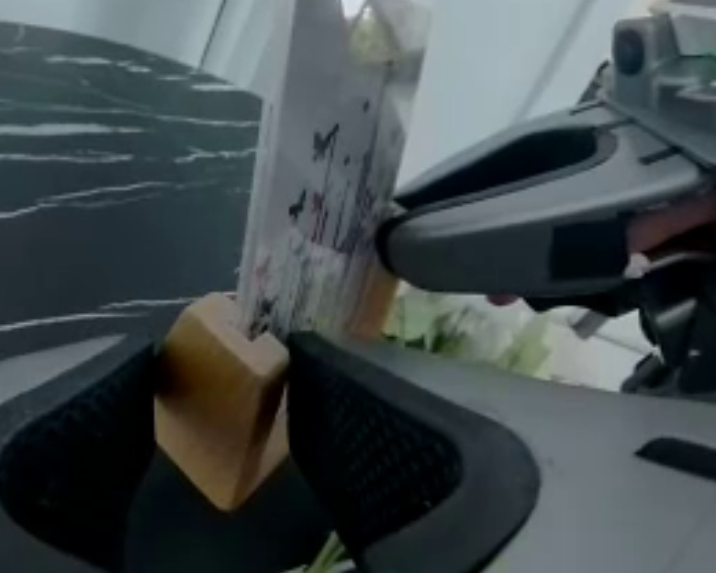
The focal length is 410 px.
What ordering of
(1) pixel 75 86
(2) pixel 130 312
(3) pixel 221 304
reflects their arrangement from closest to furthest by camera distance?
(3) pixel 221 304 → (2) pixel 130 312 → (1) pixel 75 86

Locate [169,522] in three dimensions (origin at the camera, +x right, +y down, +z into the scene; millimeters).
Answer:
(-70, 105, 167)

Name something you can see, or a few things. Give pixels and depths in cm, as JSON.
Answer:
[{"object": "panel", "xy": [326, 133], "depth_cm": 8.4}]

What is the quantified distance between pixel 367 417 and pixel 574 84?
1.03m

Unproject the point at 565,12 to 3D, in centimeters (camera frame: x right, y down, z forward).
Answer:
(49.3, -53.3, 78.9)

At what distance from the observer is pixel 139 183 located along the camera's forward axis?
273mm

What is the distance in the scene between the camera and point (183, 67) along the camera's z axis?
1.419 ft

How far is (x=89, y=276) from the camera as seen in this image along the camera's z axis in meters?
0.21

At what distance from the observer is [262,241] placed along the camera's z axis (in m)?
0.10

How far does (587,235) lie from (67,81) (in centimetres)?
41.7

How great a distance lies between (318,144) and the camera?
8.6 cm

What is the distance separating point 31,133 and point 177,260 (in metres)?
0.16

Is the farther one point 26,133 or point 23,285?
point 26,133

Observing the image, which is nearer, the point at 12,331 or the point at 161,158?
the point at 12,331

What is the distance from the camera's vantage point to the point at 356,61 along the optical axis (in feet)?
0.32

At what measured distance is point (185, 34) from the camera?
22.32 inches

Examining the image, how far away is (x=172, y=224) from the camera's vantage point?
26.8 centimetres

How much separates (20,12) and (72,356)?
70.7cm
